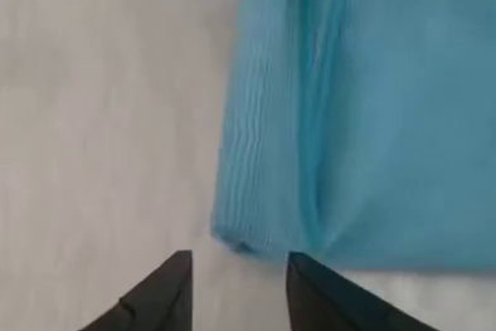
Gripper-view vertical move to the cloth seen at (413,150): up
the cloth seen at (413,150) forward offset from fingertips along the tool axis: 5.4 cm
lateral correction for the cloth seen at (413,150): right 6.8 cm
